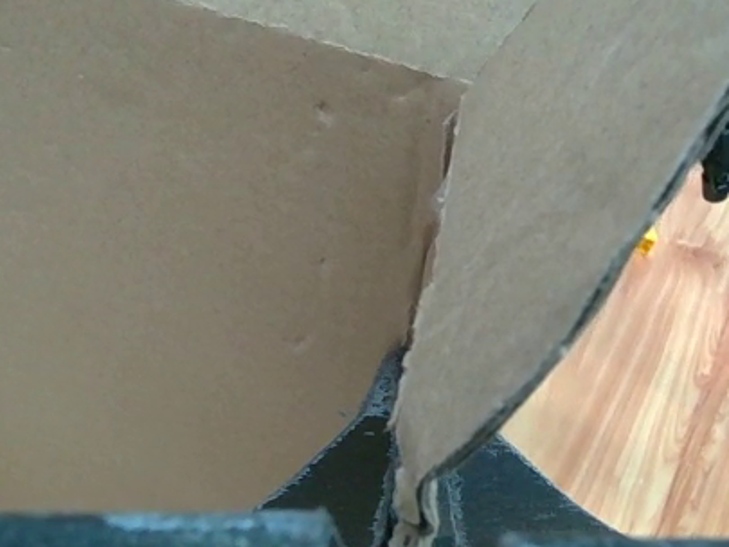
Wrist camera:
Which is closer to the camera if you compare pixel (60, 125) and pixel (672, 304)? pixel (60, 125)
Which is closer to the camera if you compare pixel (643, 270) and pixel (207, 195)? pixel (207, 195)
Which is closer to the camera if you compare pixel (35, 414) and pixel (175, 33)? pixel (175, 33)
Tell me the distance from the viewpoint to pixel (195, 279). 149 mm
Q: distance between pixel (207, 195) and pixel (35, 414)? 126 mm
